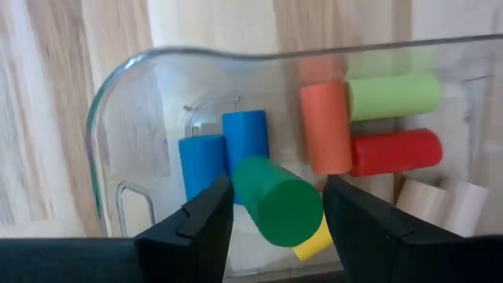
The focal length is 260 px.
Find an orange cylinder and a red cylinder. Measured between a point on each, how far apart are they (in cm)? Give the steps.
Orange cylinder: at (325, 125), depth ~ 17.0 cm
Red cylinder: at (393, 152), depth ~ 17.5 cm
Gap in the image plane ~ 5.2 cm
Depth gap = 17.5 - 17.0 = 0.5 cm
Distance = sqrt(gap in the image plane**2 + depth gap**2) = sqrt(5.2**2 + 0.5**2) = 5.2 cm
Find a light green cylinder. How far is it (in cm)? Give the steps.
Pixel: (393, 96)
Edge pixels: (349, 101), (441, 92)
Apparent size = sqrt((441 - 349)**2 + (101 - 92)**2) = 92 px
Actual size ~ 6.5 cm
Distance from the camera = focal length * actual size / apparent size = 260 * 6.5 / 92 = 18.4 cm
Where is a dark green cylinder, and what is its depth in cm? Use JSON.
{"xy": [277, 200], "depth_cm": 10.3}
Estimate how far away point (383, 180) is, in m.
0.20
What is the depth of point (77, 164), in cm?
18.4
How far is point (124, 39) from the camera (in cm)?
17.7
